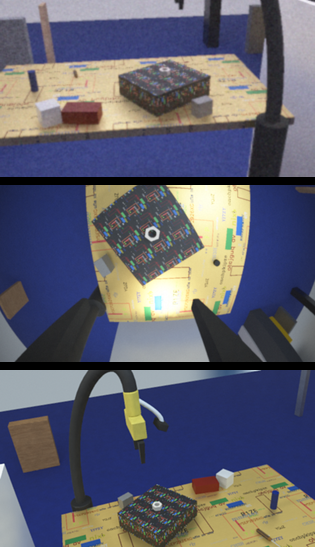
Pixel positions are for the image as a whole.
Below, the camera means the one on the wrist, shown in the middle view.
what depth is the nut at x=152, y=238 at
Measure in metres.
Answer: approximately 0.294 metres
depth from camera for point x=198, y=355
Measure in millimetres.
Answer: approximately 481 millimetres
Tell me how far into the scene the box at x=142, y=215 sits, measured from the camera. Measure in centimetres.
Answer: approximately 28.6 centimetres
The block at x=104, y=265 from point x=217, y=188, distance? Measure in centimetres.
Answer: approximately 43.4 centimetres
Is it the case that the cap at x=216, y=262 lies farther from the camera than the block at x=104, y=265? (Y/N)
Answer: Y
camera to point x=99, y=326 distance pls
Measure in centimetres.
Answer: approximately 156.0 centimetres
